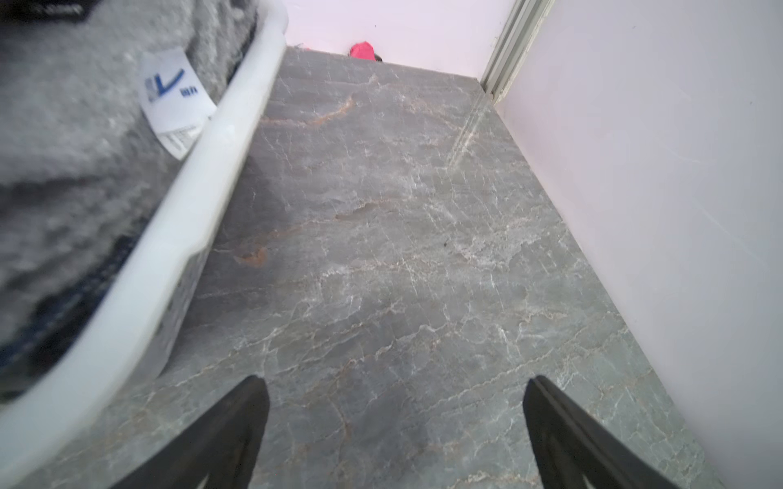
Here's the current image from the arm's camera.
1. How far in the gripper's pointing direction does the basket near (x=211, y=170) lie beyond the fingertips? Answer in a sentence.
The basket near (x=211, y=170) lies ahead of the gripper tips, along the gripper axis, by 1.6 inches.
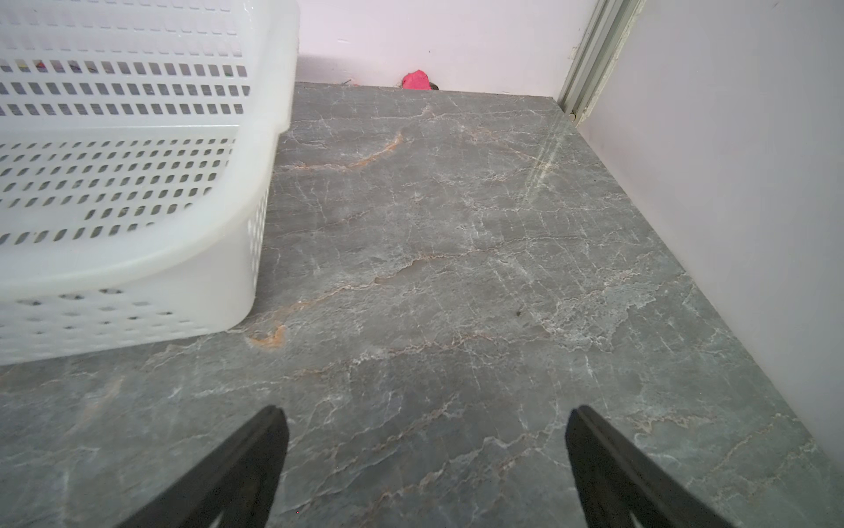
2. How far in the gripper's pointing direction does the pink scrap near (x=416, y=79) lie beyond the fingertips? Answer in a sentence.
The pink scrap near (x=416, y=79) lies ahead of the gripper tips, along the gripper axis, by 14.7 inches.
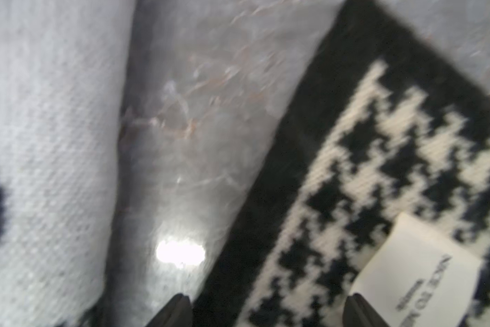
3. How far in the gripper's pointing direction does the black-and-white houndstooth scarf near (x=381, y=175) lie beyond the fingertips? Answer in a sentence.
The black-and-white houndstooth scarf near (x=381, y=175) lies ahead of the gripper tips, along the gripper axis, by 2.2 inches.
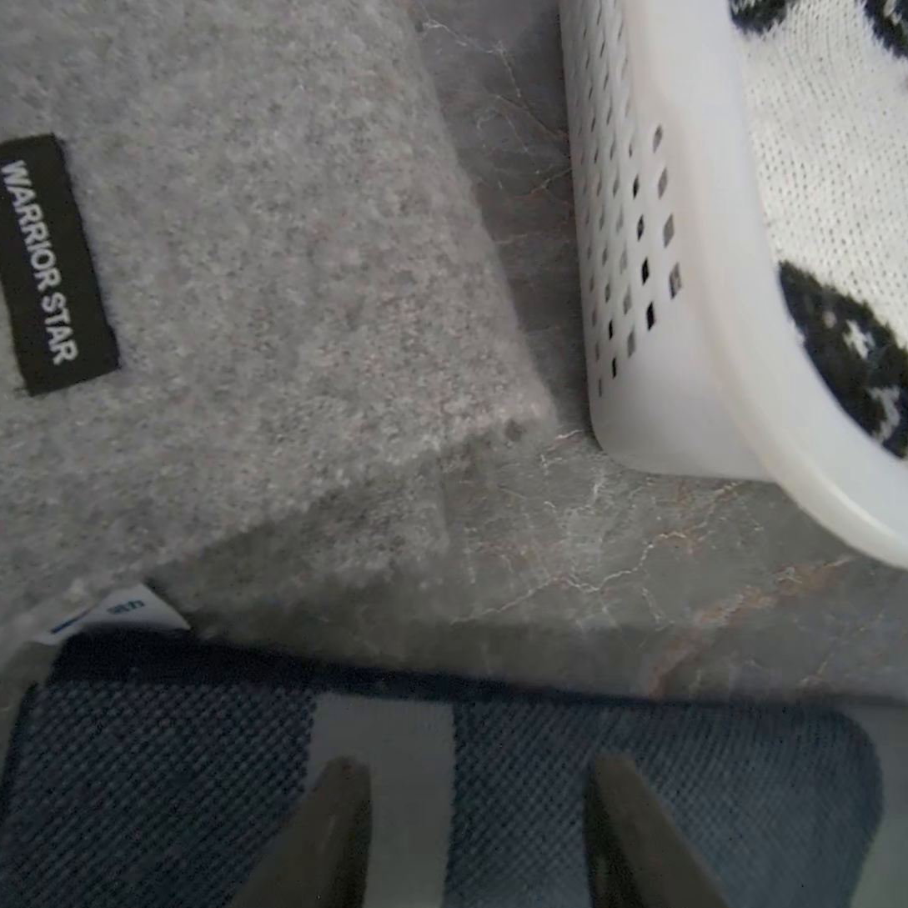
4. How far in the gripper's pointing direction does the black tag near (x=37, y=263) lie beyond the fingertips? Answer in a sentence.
The black tag near (x=37, y=263) lies ahead of the gripper tips, along the gripper axis, by 2.0 inches.
